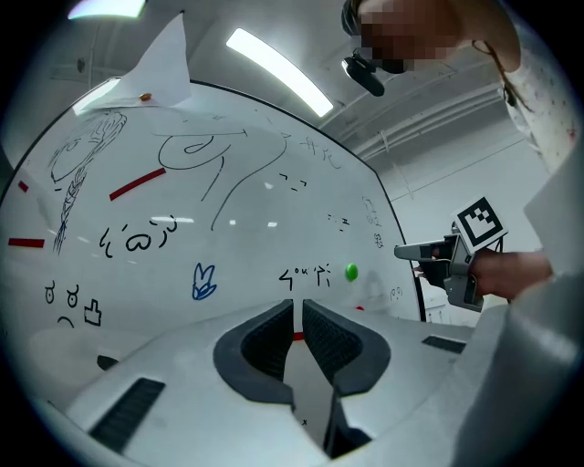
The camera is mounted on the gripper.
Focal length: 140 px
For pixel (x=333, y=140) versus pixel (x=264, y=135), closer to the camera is pixel (x=264, y=135).
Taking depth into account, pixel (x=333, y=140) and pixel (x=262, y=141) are 377 millimeters apart.
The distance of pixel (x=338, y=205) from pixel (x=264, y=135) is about 232 millimeters.
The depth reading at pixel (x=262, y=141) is 254 millimeters.
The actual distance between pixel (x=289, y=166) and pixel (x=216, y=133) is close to 154 millimeters.
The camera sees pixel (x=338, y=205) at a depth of 305 millimeters.
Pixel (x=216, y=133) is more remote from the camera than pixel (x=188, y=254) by 77 millimeters.
